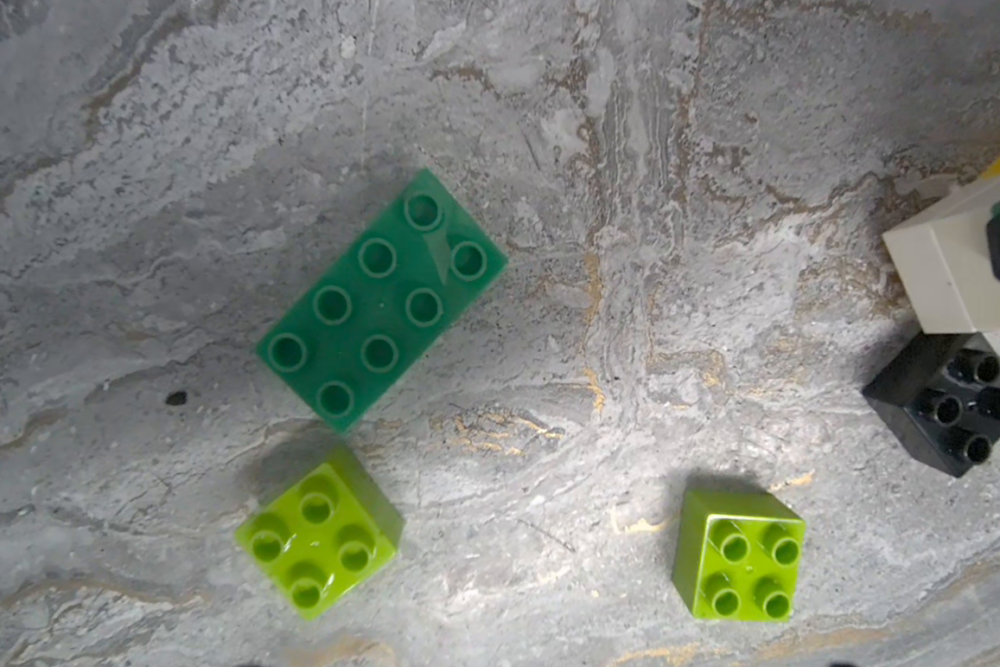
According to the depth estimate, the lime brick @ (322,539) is 15.4 cm from the camera.
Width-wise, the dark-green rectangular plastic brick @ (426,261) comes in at 3.0 cm.
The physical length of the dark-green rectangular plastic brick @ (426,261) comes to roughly 6.0 cm.
